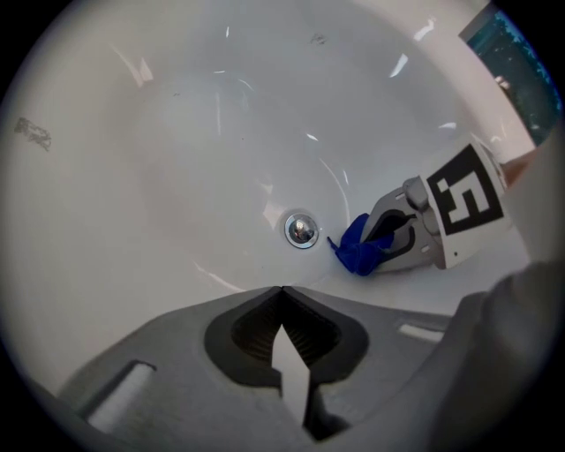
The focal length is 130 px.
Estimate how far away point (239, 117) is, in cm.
27.1
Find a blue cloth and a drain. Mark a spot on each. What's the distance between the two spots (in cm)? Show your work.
Blue cloth: at (359, 258), depth ≈ 17.7 cm
Drain: at (301, 229), depth ≈ 25.8 cm
Difference in the image plane ≈ 8.6 cm
Depth difference = 25.8 − 17.7 = 8.1 cm
Straight-line distance = √(difference in the image plane² + depth difference²) = √(8.6² + 8.1²) = 11.8 cm
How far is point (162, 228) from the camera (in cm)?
18.9
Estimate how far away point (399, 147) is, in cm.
18.8
